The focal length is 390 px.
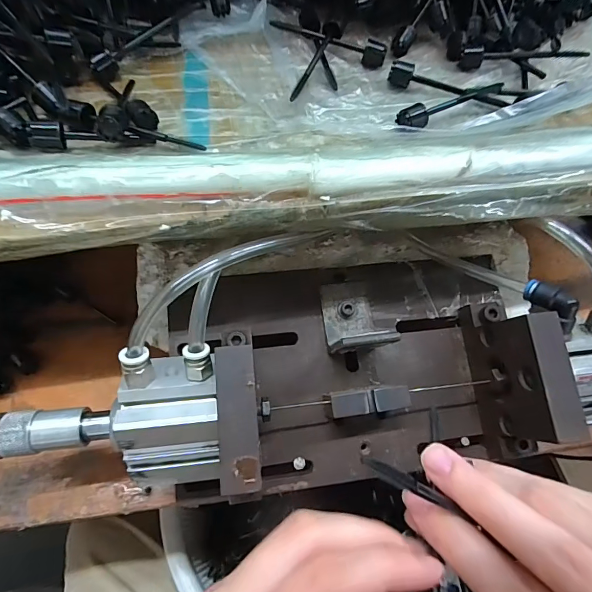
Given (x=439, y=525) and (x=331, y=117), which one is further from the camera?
(x=331, y=117)

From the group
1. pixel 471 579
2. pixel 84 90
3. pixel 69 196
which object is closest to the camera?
pixel 471 579

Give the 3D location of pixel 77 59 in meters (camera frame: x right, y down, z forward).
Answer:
(-0.144, -0.156, 0.254)

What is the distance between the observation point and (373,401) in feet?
0.783

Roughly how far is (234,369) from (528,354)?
0.165m

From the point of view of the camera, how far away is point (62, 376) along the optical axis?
29.5 centimetres

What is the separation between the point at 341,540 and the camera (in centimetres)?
13.5

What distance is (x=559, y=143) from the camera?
0.753 ft

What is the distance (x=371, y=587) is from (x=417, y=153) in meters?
0.200

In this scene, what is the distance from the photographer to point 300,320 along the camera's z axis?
0.904 ft

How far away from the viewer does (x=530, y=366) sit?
0.219 m

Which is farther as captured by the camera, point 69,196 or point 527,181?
point 527,181

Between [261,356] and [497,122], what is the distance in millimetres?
198

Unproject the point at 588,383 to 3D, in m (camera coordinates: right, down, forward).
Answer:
(0.171, 0.051, 0.226)

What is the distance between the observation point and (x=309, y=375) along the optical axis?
26.5 centimetres

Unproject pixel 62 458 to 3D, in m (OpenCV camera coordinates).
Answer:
(-0.160, 0.111, 0.264)

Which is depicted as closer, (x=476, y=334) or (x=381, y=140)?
(x=381, y=140)

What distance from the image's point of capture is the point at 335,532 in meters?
0.138

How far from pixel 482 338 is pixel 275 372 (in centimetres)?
14.3

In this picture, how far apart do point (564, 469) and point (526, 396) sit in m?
0.776

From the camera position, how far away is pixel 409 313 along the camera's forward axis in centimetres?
28.5

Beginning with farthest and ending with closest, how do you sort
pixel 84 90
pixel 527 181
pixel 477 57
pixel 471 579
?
pixel 477 57
pixel 84 90
pixel 527 181
pixel 471 579

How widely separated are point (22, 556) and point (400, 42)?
96.7 cm
